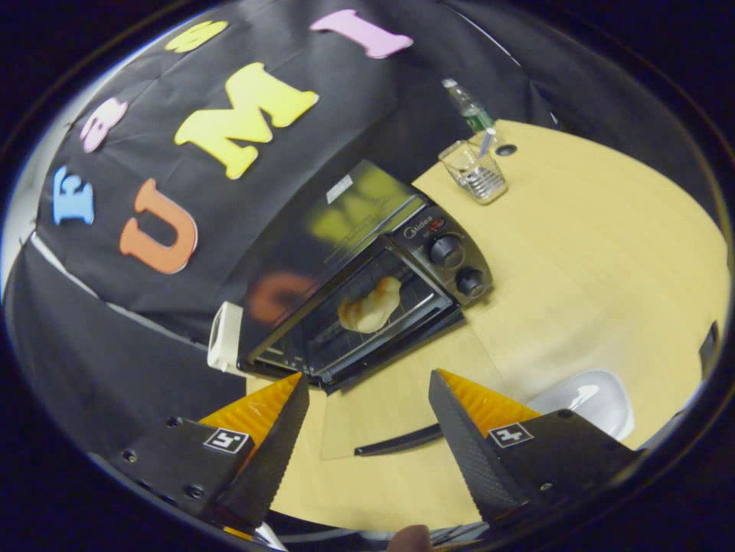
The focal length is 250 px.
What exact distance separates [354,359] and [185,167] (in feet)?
2.43

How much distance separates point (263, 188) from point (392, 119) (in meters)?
0.43

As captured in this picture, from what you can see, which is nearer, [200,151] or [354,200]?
[354,200]

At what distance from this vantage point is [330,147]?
593 millimetres

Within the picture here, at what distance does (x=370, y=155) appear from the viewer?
626 mm

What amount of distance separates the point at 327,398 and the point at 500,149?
72.3cm

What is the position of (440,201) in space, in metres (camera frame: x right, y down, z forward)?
(0.161, -0.186, 0.500)

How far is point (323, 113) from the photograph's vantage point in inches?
20.70

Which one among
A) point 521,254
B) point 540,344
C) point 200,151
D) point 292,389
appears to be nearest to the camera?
point 292,389

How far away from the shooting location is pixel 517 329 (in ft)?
0.87

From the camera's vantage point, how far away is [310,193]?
65.8cm

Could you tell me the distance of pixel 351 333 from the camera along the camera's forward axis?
1.228 ft

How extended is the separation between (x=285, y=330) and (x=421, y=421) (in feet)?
0.76

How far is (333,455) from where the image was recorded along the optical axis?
1.056 ft

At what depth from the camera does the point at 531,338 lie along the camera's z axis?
0.24 metres

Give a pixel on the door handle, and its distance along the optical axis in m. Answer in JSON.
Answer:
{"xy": [400, 442], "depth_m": 0.219}

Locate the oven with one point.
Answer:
(362, 299)

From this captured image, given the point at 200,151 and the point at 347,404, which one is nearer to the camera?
the point at 347,404

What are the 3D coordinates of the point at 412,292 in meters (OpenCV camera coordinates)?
(0.062, 0.026, 0.333)
